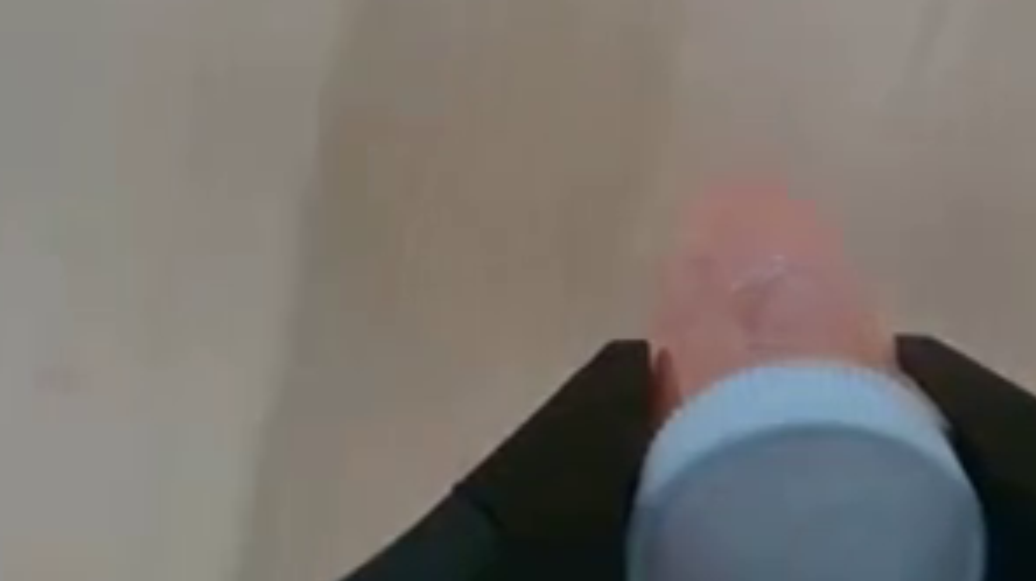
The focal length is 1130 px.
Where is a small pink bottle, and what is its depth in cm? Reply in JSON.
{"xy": [803, 526], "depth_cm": 7.6}
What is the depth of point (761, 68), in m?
0.168
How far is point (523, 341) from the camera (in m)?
0.172
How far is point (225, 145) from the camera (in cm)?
16.7
